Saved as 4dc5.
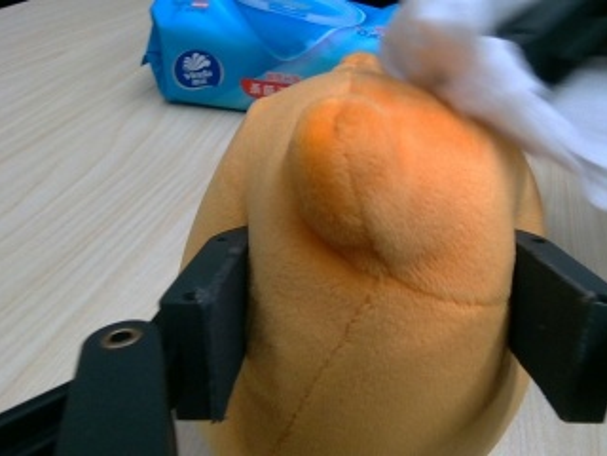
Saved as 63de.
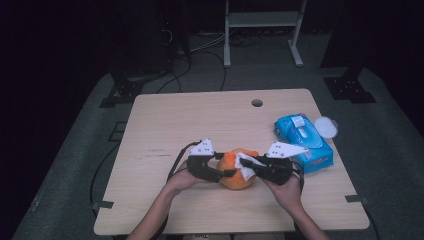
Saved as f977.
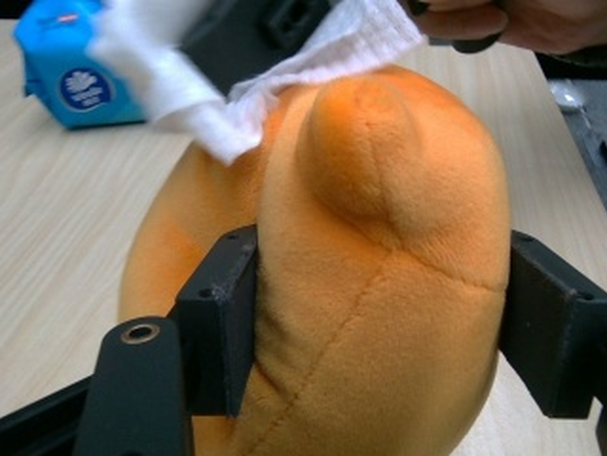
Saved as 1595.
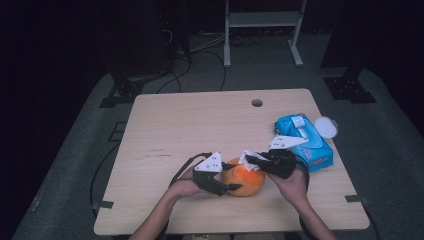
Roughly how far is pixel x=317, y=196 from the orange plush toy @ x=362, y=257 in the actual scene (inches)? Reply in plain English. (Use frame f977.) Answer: It comes to 0.6 in.
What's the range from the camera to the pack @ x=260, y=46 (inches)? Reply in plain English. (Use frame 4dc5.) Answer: Roughly 11.5 in from the viewpoint.
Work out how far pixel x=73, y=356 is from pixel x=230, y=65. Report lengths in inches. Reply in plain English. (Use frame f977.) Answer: The distance is about 6.0 in.
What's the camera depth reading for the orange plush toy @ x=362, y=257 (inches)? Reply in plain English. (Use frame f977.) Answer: Close to 2.9 in.
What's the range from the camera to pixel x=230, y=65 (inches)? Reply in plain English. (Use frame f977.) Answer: It's roughly 3.9 in from the lens.
